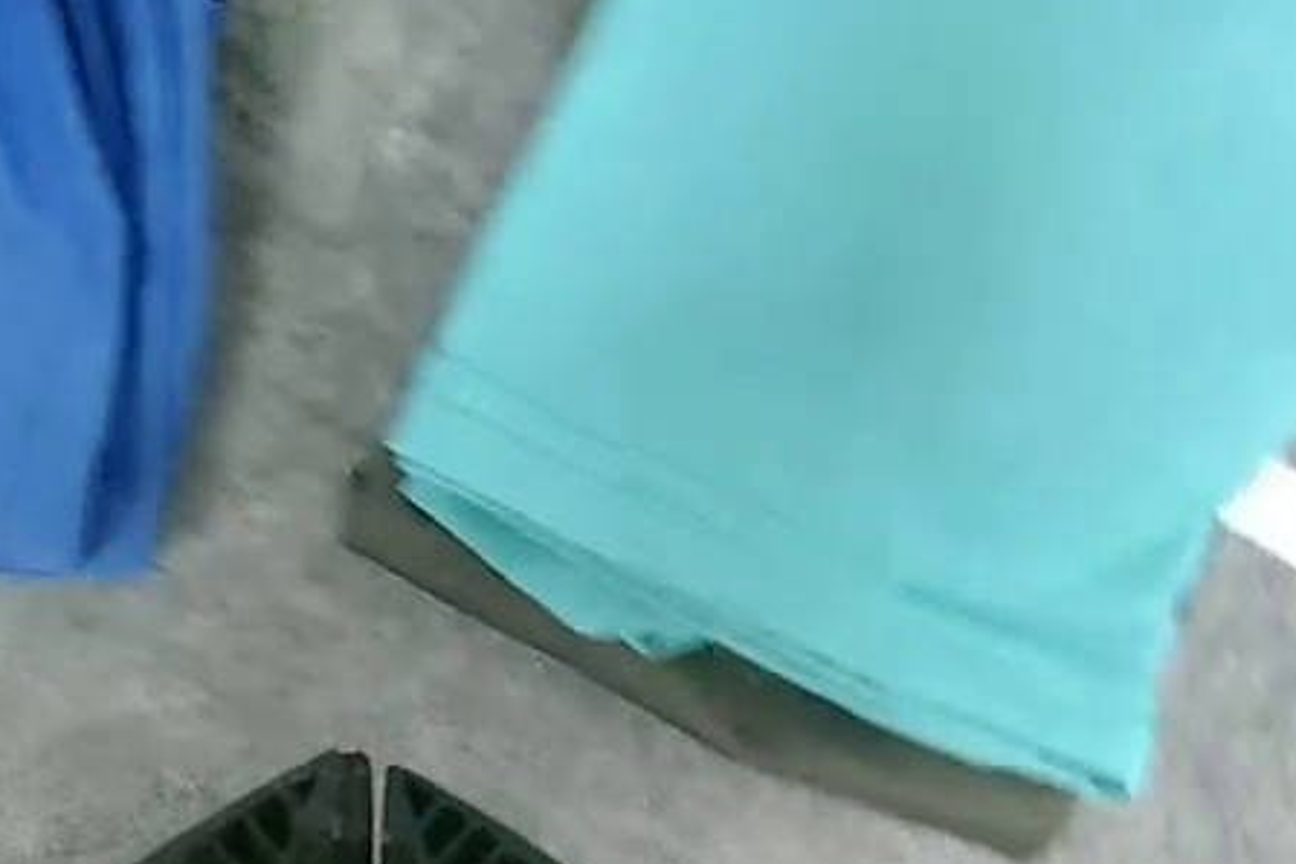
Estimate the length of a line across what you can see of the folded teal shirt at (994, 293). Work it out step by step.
True size ≈ 13.6 cm
Endpoints: (565, 77), (1289, 443)
Apparent size = √((1289 − 565)² + (443 − 77)²) = 811 px
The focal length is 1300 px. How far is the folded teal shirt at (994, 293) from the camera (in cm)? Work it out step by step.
Depth = focal length × true size / apparent size = 1300 × 13.6 / 811 = 21.8 cm
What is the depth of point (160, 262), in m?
0.23
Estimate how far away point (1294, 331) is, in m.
0.22
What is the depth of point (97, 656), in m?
0.26
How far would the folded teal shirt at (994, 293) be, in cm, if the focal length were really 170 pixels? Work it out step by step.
Depth = focal length × true size / apparent size = 170 × 13.6 / 811 = 2.9 cm
